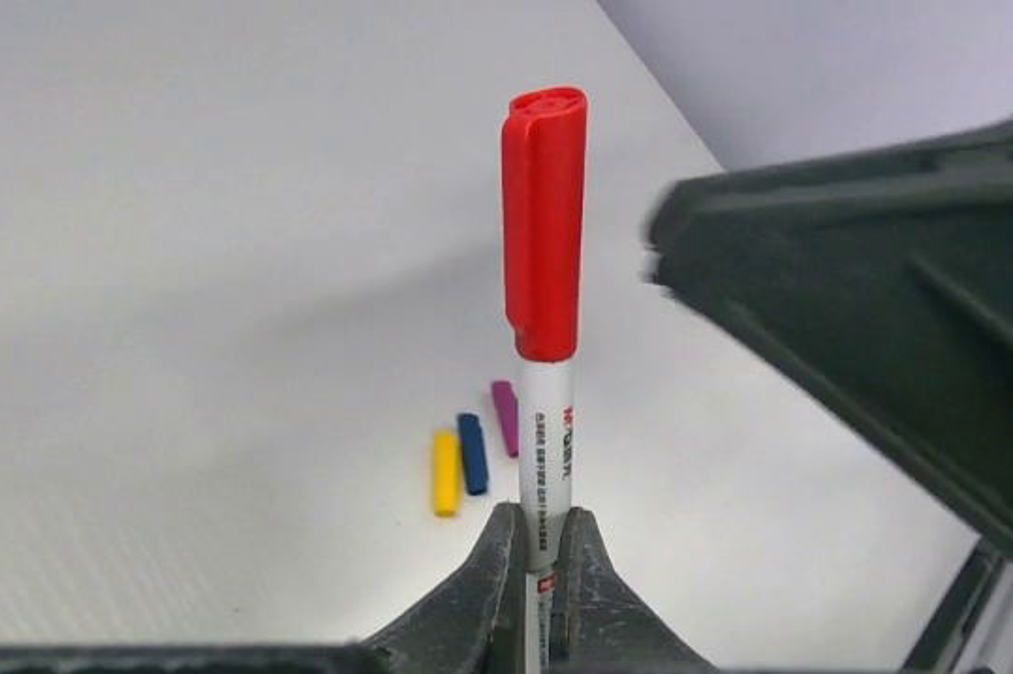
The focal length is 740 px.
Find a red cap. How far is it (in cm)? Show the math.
Pixel: (544, 126)
Endpoints: (535, 359), (546, 91)
Apparent span = sqrt((546 - 535)^2 + (359 - 91)^2) = 268 px
Physical span: about 4.1 cm
Distance = focal length * physical span / apparent span = 740 * 4.1 / 268 = 11.3 cm
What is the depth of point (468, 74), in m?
0.524
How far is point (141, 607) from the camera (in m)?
0.265
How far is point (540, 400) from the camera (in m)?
0.128
